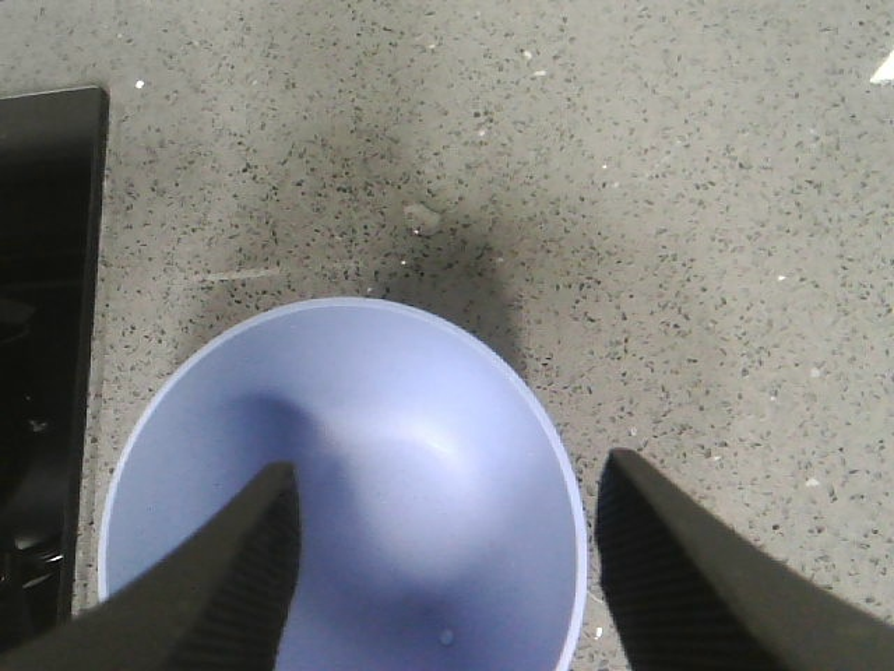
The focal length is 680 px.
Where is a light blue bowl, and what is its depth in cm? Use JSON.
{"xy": [444, 531], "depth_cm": 25.8}
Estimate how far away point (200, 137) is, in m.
0.322
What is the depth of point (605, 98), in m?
0.296
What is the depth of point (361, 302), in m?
0.219
